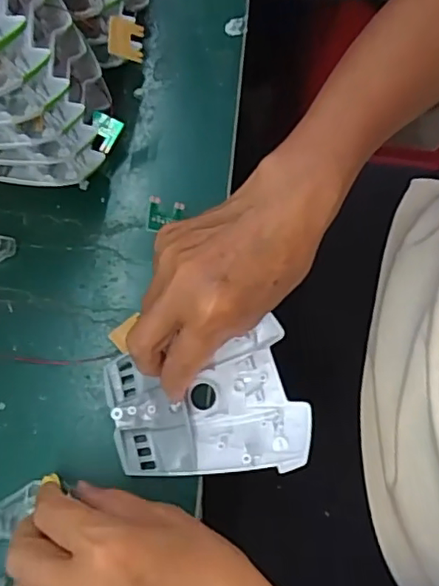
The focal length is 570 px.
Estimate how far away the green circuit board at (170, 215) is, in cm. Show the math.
Edge pixels: (148, 213), (184, 213)
Real span ≈ 2.4 cm
Span in the image = 184 - 148 = 36 px
Depth = focal length * real span / span in the image = 570 * 2.4 / 36 = 38.0 cm
